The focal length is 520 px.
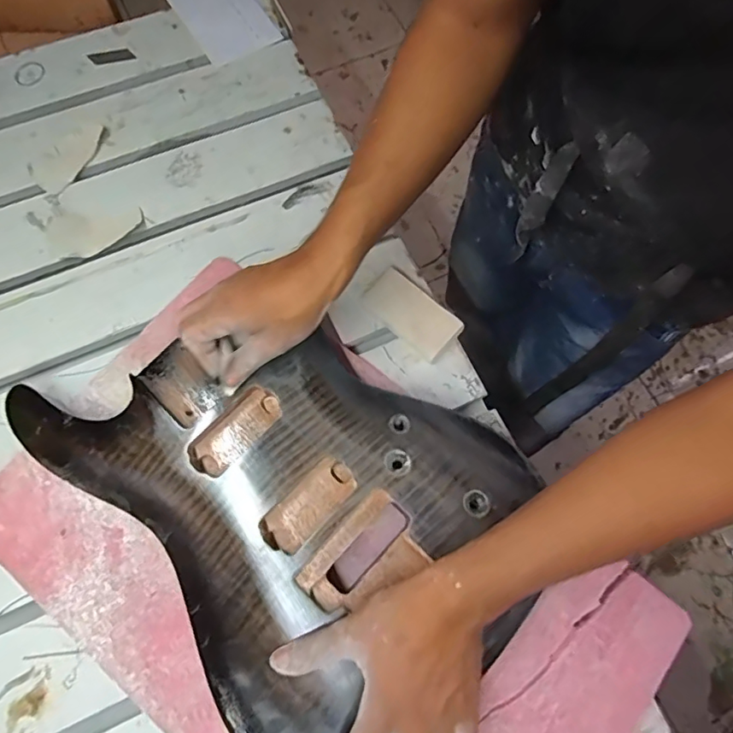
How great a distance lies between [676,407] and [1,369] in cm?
58.1

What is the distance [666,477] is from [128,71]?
2.294 ft

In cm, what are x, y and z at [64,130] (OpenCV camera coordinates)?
(-34.2, -26.7, 58.6)

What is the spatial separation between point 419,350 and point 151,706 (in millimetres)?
372

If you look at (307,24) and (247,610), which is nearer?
(247,610)

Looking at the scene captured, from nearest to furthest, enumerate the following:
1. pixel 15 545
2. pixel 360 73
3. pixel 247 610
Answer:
1. pixel 247 610
2. pixel 15 545
3. pixel 360 73

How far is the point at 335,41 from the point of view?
1.659m

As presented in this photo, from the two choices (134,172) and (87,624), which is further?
(134,172)

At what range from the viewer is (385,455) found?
0.432 metres

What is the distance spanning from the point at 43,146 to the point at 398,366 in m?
0.466

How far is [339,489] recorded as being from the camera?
1.438 ft

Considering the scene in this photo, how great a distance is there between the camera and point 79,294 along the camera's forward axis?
53.3cm

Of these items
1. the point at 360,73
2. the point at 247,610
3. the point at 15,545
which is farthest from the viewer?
the point at 360,73

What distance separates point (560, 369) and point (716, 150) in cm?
38.9

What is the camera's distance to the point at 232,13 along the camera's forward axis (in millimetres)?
660

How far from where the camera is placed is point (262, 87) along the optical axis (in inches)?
24.38

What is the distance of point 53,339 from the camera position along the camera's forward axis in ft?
1.690

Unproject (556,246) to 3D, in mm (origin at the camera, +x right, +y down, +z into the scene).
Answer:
(204, -129, 557)

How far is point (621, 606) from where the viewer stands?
44.2 cm

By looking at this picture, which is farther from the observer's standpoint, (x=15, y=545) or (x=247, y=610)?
(x=15, y=545)

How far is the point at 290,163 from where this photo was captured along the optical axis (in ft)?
1.925

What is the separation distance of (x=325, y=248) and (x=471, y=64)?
0.171 meters

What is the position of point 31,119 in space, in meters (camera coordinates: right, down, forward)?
(-0.383, -0.283, 0.593)
